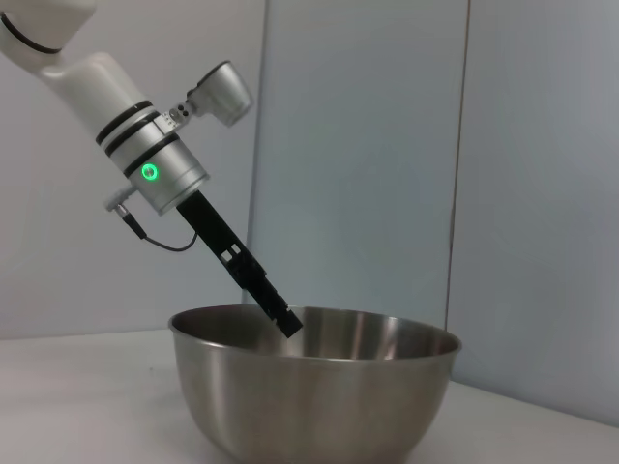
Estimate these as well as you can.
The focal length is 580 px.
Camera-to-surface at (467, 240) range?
69.5 centimetres.

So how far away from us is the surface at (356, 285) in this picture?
80.5 centimetres.

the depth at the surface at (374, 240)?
78.6 centimetres.

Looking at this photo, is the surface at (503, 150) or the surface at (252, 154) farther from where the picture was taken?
The surface at (252, 154).

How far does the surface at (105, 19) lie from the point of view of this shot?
77.7 centimetres.

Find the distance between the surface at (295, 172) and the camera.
89.9 centimetres.

